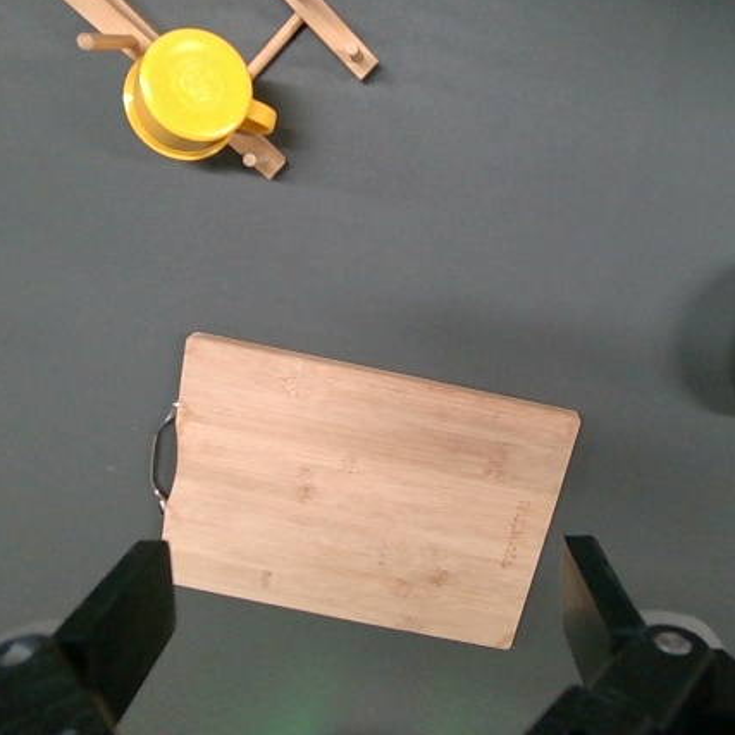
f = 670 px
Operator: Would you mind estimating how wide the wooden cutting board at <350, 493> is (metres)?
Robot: 0.325
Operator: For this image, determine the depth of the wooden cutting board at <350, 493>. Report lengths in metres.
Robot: 0.576
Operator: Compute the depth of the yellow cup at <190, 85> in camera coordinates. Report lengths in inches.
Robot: 15.8
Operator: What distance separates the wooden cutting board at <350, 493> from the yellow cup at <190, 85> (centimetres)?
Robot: 34.7
